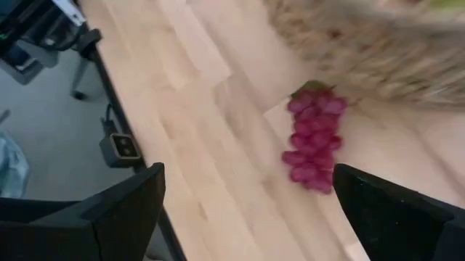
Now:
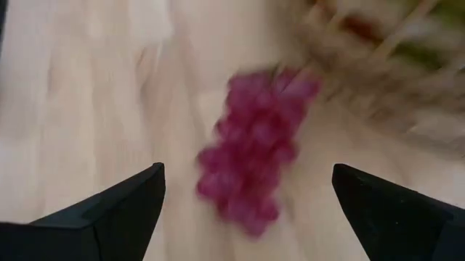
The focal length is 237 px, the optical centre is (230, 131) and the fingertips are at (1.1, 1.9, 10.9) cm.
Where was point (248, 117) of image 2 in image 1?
[307, 130]
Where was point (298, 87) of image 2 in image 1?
[333, 106]
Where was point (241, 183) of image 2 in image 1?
[314, 170]
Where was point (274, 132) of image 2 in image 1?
[325, 136]
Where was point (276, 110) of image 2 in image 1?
[324, 125]
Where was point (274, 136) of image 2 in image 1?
[326, 140]
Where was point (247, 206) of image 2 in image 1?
[320, 181]
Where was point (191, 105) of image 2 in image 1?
[262, 120]
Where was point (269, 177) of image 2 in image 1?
[329, 161]
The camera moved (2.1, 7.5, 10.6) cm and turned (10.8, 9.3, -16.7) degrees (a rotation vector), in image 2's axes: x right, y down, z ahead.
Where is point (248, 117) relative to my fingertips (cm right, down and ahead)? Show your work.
In image 1: (307, 130)
Lens distortion: small
With the camera's turn undone = (307, 130) rotated by (-10.8, -9.3, 16.7) degrees = (259, 190)
Parallax in y = 190 - 117 = 73 px
Pixels from centre = 190 - 131 = 59 px
Depth = (focal length · move down - pixels from centre · move ahead) / parallax = (237 · 7.5 - 59 · 10.6) / 73 = (1777.5 - 625.4) / 73 = 1152.1 / 73 = 15.8 cm
Right of the camera = (x - centre x) · depth / focal length = (248 - 230) · 15.8 / 237 = 1.2 cm
Down from the camera = (y - centre y) · depth / focal length = (117 - 131) · 15.8 / 237 = -0.9 cm
Offset = (right, down, depth) - fingertips = (1.2, -0.9, 15.8) - (1.1, 1.9, 10.9) = (0.1, -2.8, 4.9) cm
Between the fingers? no
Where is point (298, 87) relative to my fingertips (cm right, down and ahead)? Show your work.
In image 1: (333, 106)
Lens distortion: small
With the camera's turn undone = (333, 106) rotated by (-10.8, -9.3, 16.7) degrees = (287, 174)
Parallax in y = 174 - 87 = 87 px
Pixels from centre = 174 - 131 = 43 px
Depth = (focal length · move down - pixels from centre · move ahead) / parallax = (237 · 7.5 - 43 · 10.6) / 87 = (1777.5 - 455.8) / 87 = 1321.7 / 87 = 15.2 cm
Right of the camera = (x - centre x) · depth / focal length = (298 - 230) · 15.2 / 237 = 4.4 cm
Down from the camera = (y - centre y) · depth / focal length = (87 - 131) · 15.2 / 237 = -2.8 cm
Offset = (right, down, depth) - fingertips = (4.4, -2.8, 15.2) - (1.1, 1.9, 10.9) = (3.3, -4.7, 4.3) cm
Between the fingers? no
